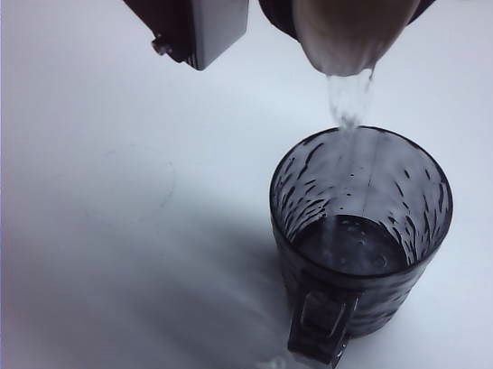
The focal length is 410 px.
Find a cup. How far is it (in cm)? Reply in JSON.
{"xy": [359, 198], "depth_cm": 23.9}
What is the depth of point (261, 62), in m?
0.363
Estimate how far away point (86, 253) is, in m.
0.273
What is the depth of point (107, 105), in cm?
34.2
